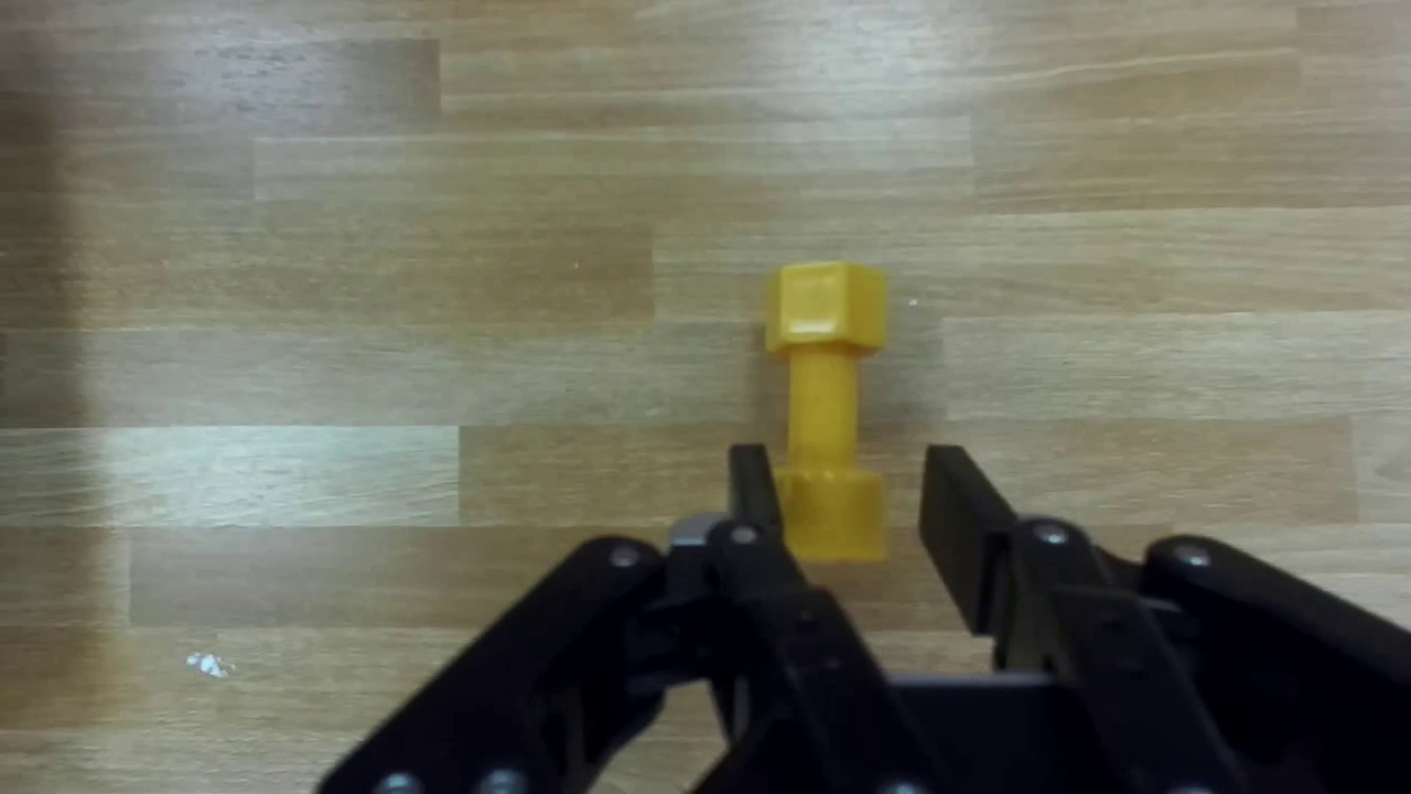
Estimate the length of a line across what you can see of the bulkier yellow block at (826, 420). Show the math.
True size: about 6.6 cm
Edges: (825, 262), (827, 558)
Size in the image = sqrt((827 - 825)^2 + (558 - 262)^2) = 296 px
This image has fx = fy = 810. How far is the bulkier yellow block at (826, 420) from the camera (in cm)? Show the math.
Depth = focal length * true size / size in the image = 810 * 6.6 / 296 = 18.1 cm
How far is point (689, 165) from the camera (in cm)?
22.5
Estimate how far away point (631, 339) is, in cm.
22.3
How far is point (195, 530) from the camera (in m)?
0.226
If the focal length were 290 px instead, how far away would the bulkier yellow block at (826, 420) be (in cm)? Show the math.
Depth = focal length * true size / size in the image = 290 * 6.6 / 296 = 6.5 cm
